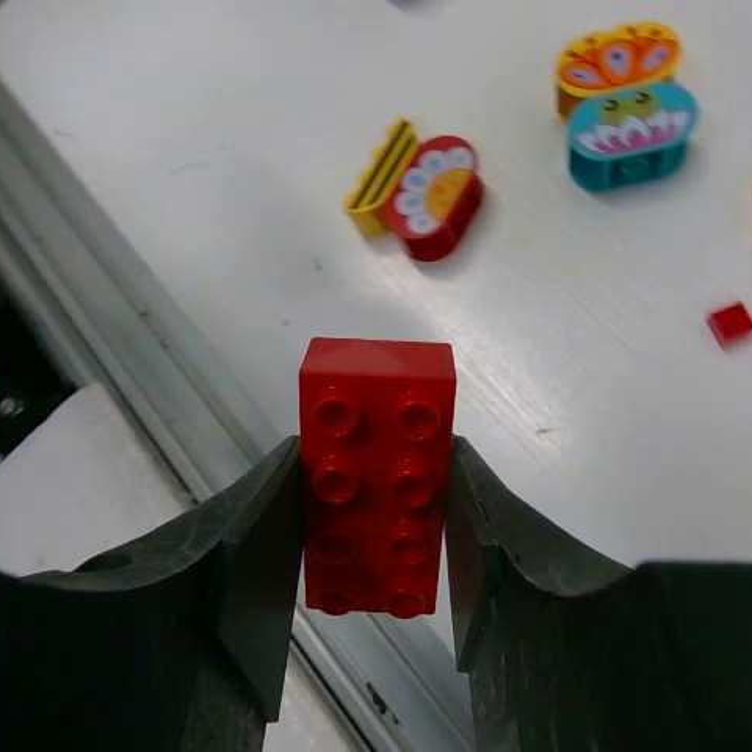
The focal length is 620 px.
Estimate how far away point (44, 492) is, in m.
0.372
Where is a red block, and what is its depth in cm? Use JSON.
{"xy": [376, 400], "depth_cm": 12.3}
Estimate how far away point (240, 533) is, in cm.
8.6
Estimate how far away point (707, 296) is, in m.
0.308
